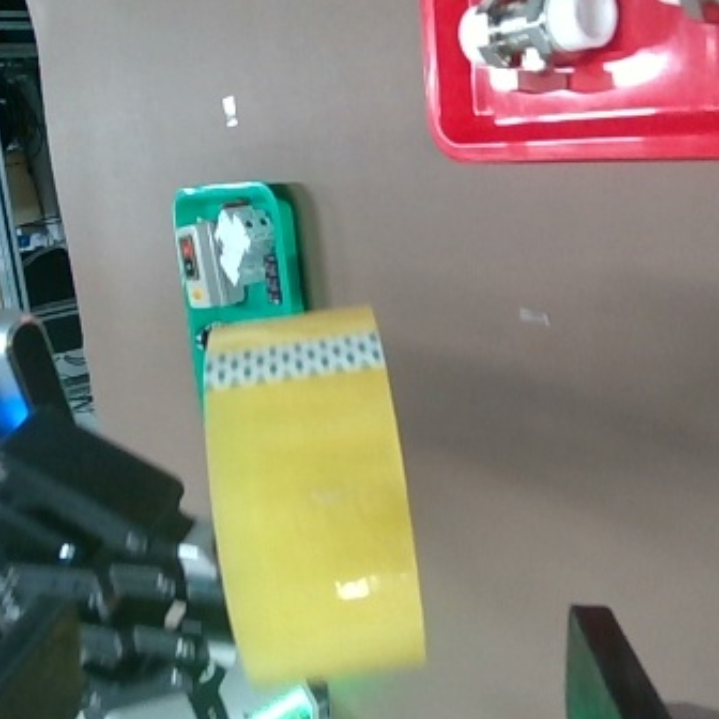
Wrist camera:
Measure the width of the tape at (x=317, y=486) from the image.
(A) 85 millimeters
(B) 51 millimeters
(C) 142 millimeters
(B) 51 millimeters
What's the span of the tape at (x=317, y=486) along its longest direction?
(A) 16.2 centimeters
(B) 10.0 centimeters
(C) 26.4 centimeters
(B) 10.0 centimeters
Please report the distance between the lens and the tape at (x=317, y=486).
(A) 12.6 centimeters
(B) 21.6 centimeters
(B) 21.6 centimeters
